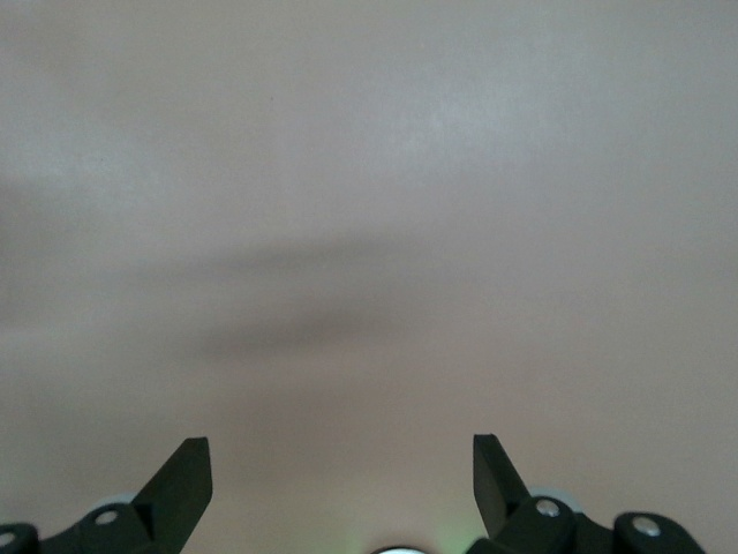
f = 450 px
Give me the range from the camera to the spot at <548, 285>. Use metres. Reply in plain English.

From the lens, the spot at <548, 285> is about 0.588m away.

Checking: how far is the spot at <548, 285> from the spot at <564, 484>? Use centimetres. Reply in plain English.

The spot at <564, 484> lies at a distance from the spot at <548, 285> of about 30.2cm.

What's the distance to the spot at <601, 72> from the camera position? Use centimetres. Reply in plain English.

Relative to the camera, the spot at <601, 72> sits at a depth of 52.1cm.

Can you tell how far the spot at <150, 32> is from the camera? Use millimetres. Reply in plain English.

In this image, the depth of the spot at <150, 32> is roughly 535mm.

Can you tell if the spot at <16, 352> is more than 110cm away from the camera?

no

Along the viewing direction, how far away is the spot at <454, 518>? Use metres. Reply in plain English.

The estimated depth of the spot at <454, 518> from the camera is 0.670m.

